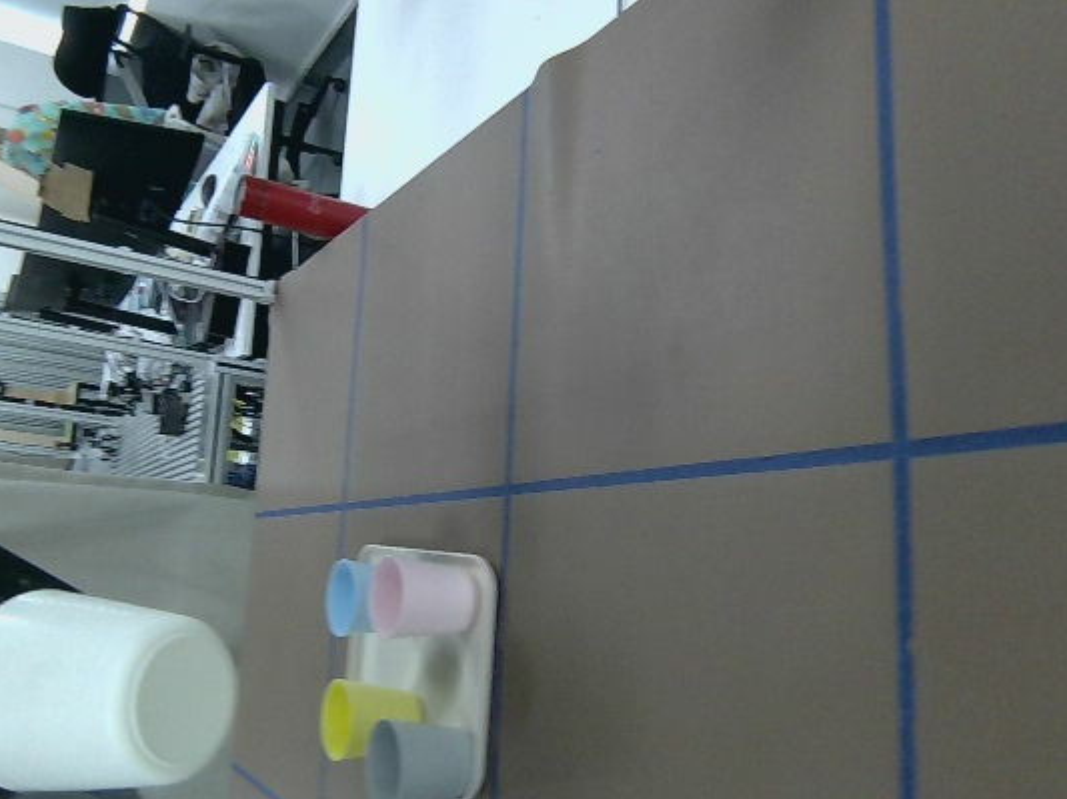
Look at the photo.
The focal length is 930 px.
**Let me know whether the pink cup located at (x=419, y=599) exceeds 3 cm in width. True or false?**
true

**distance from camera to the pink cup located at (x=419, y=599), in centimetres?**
Looks like 82 cm.

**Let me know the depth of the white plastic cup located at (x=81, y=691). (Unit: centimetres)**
About 36 cm from the camera.

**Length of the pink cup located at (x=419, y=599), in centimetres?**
About 10 cm, I think.

